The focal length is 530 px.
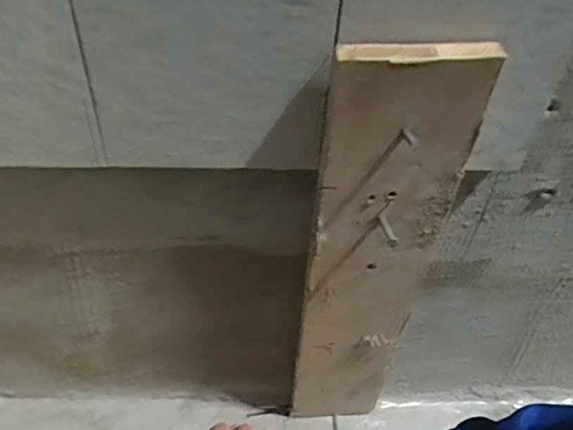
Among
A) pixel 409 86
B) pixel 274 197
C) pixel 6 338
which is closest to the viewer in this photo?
pixel 409 86

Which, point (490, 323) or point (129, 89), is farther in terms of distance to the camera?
point (490, 323)

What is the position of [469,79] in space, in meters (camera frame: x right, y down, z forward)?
(0.106, -0.078, 0.307)

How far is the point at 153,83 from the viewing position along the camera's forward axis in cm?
32.5

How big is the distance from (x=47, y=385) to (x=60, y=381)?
18 mm

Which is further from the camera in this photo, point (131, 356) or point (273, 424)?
point (273, 424)

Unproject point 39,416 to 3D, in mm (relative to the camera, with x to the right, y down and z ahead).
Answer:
(-283, 231, 609)

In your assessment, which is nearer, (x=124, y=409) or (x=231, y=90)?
(x=231, y=90)

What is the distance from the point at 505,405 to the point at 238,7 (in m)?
0.589

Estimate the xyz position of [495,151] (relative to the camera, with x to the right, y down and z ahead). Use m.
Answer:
(0.147, -0.044, 0.374)

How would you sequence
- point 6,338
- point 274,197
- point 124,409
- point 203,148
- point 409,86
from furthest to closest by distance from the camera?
point 124,409
point 6,338
point 274,197
point 203,148
point 409,86

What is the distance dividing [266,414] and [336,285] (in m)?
0.266

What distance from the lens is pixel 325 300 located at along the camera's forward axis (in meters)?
0.466

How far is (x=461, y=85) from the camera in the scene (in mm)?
312

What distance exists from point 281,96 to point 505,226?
0.244m

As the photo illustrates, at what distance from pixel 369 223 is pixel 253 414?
353mm

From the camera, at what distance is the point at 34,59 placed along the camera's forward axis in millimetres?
311

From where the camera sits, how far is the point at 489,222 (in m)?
0.459

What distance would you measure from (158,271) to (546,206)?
0.344 meters

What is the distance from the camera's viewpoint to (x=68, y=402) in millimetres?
626

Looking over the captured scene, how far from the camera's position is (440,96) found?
12.63 inches

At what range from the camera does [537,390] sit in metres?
0.665

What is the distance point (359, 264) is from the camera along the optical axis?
432 millimetres
